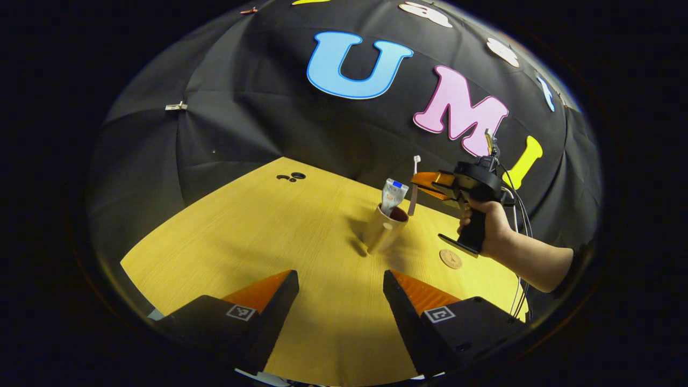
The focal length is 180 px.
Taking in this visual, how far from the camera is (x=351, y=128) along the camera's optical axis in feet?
1.795

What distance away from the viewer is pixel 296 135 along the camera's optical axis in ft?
1.946

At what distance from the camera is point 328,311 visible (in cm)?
20.9

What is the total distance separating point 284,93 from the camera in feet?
1.544

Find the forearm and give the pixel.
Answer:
(532,257)

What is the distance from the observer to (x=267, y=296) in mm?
91

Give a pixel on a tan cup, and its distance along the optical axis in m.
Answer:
(383, 233), 0.304 m

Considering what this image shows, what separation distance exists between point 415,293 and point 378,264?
0.250m

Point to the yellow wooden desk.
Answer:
(257,237)

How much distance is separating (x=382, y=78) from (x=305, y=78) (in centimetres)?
25.2

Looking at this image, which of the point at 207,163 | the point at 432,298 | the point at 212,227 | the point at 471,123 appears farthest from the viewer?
the point at 207,163

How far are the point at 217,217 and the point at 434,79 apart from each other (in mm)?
746

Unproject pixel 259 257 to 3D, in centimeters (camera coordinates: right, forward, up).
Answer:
(-14.5, 25.8, -11.6)

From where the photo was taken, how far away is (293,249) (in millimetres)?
302

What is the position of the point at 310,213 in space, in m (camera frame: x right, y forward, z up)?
(-0.082, 0.420, -0.042)

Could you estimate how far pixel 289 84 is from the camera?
0.448 meters

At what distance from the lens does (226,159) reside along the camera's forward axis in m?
0.560

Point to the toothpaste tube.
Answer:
[392, 195]

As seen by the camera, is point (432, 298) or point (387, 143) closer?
point (432, 298)

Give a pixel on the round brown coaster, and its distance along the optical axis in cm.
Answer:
[450,258], 41.0 cm

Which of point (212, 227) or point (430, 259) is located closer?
point (212, 227)

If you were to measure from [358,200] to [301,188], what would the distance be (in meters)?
0.185

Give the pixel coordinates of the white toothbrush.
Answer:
(413,203)
